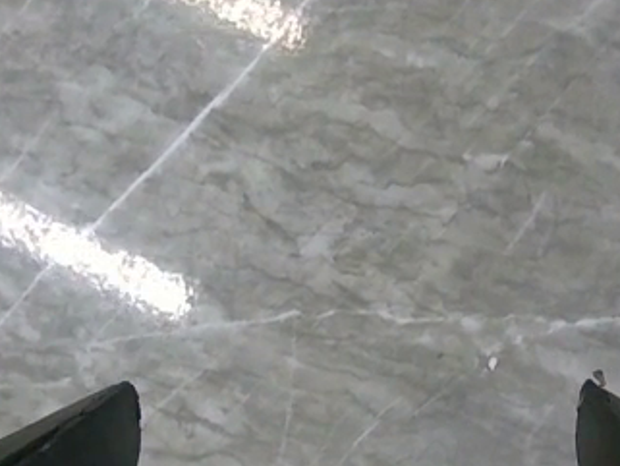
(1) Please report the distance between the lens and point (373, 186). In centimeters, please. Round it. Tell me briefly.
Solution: The camera is separated from point (373, 186) by 31 centimeters.
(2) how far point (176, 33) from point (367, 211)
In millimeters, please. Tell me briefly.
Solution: Going straight from point (176, 33) to point (367, 211) covers 103 millimeters.
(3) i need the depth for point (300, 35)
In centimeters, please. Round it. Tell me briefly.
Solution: From the lens, point (300, 35) is about 31 centimeters away.
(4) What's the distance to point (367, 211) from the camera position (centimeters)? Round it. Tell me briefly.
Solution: Point (367, 211) is at a depth of 31 centimeters.
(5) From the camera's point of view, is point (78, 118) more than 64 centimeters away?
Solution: No.
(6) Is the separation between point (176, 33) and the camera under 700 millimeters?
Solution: Yes.
